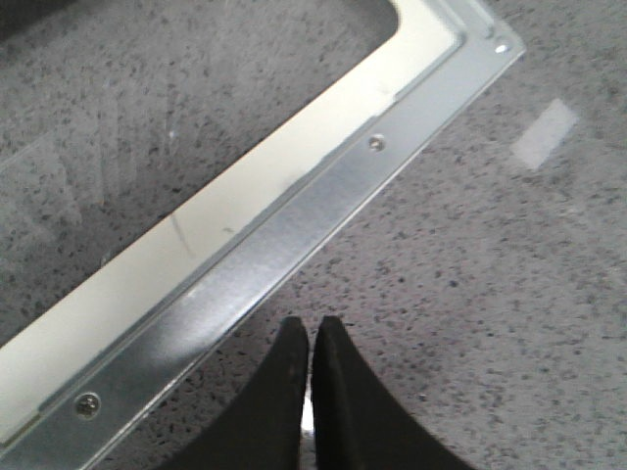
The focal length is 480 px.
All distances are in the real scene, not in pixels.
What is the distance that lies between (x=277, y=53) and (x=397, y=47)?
54 mm

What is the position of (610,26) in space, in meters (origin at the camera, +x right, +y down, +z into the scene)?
(0.166, -0.106, 0.272)

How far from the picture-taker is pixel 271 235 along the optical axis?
0.156 meters

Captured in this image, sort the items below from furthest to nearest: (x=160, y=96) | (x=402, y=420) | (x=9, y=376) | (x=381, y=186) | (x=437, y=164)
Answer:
1. (x=437, y=164)
2. (x=160, y=96)
3. (x=381, y=186)
4. (x=9, y=376)
5. (x=402, y=420)

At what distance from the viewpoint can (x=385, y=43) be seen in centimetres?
19.1

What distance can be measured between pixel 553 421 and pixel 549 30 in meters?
0.194

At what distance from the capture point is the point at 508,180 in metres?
0.226

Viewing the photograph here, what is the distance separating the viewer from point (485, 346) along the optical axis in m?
0.200

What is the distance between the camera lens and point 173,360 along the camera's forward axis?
0.137 m

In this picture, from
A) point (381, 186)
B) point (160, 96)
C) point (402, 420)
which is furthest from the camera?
point (160, 96)

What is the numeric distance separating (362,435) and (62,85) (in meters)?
0.174

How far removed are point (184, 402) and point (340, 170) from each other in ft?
0.316

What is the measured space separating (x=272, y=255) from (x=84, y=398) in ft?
0.211

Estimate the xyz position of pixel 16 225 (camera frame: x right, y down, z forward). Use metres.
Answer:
(-0.102, 0.003, 0.167)

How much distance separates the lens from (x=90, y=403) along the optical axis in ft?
0.424

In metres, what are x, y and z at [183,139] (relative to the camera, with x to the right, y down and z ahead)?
(-0.051, -0.030, 0.191)

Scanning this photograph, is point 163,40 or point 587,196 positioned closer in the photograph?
point 163,40

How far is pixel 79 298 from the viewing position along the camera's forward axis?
136 millimetres

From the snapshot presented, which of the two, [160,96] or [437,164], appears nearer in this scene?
[160,96]

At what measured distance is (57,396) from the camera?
5.03 inches

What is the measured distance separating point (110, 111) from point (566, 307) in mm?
207

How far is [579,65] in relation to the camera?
25.8 centimetres
